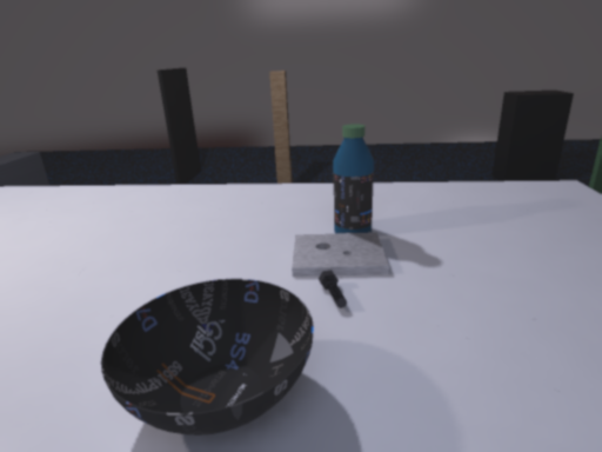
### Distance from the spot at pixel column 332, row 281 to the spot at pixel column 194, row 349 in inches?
6.4

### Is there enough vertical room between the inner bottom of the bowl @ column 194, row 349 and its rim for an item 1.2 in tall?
Yes.

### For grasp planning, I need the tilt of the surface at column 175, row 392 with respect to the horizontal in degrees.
37

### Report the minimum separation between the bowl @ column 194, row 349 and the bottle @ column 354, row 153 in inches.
9.2

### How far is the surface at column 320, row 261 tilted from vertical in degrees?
88

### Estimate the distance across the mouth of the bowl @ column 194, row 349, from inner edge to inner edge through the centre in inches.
5.8

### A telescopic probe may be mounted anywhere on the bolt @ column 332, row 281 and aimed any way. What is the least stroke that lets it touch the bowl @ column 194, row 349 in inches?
3.2

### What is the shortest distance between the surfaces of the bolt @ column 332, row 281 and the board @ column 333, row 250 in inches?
0.7

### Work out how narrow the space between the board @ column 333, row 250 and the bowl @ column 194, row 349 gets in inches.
4.8

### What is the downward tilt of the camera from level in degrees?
23

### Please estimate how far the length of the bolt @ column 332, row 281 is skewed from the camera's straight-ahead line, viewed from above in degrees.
12

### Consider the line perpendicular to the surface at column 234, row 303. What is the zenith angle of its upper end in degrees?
62

